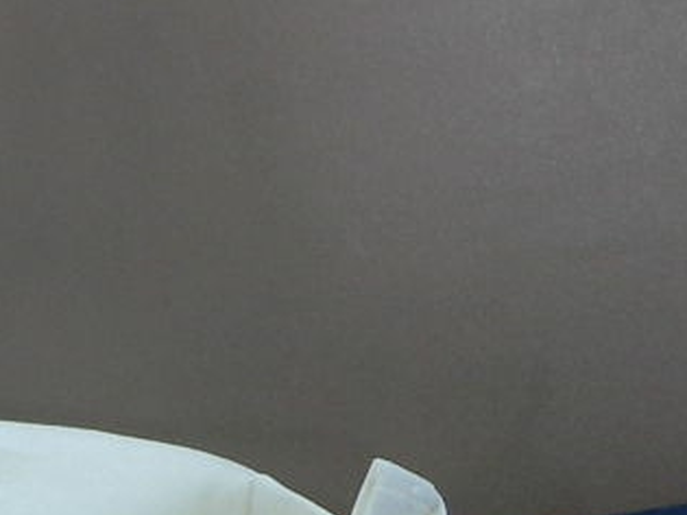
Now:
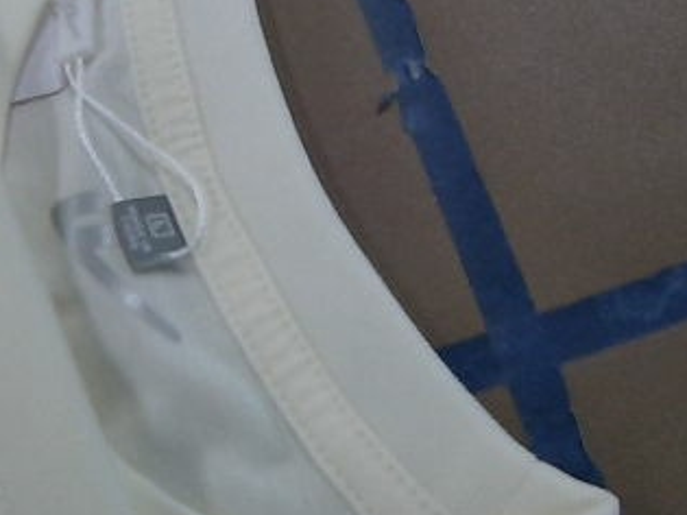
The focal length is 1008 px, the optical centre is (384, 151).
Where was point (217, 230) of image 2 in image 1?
out of view
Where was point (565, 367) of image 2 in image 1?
out of view
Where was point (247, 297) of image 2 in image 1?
out of view
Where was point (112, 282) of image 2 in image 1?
out of view
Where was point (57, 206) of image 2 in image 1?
out of view
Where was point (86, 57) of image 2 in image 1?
out of view
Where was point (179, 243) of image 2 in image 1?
out of view
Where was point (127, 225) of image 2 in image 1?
out of view
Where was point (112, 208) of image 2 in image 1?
out of view
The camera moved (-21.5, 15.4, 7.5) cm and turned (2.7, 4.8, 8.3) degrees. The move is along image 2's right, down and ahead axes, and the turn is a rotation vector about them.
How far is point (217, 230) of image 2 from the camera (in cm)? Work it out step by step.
Match in image 1: out of view, so can't triangulate
Depth ≈ 19.8 cm
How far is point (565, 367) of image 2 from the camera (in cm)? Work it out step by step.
Match in image 1: out of view, so can't triangulate
Depth ≈ 18.3 cm
